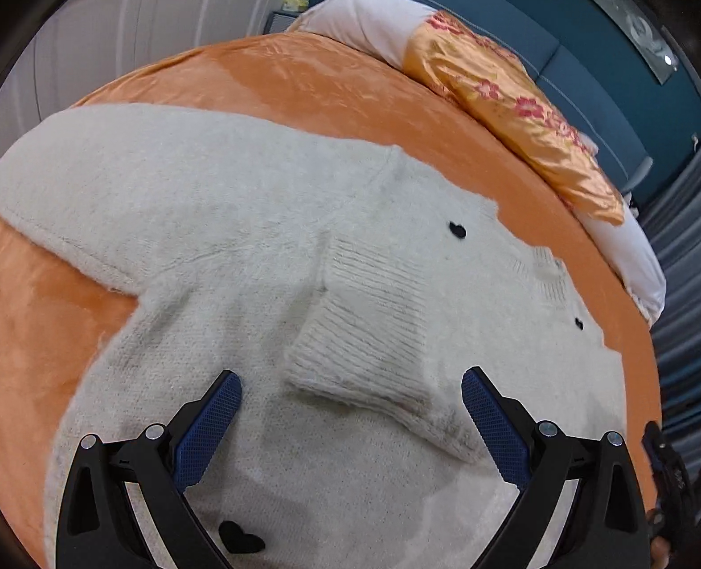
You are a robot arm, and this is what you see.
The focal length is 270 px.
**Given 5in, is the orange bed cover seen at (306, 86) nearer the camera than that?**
No.

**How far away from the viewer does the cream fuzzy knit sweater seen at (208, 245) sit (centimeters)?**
Around 12.4cm.

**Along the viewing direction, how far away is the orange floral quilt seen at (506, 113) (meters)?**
Around 0.492m.

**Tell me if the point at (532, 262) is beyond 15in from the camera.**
No.

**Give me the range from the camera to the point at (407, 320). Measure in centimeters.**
Around 14.9cm.

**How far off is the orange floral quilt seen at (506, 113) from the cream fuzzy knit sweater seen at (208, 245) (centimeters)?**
Around 70.4cm.

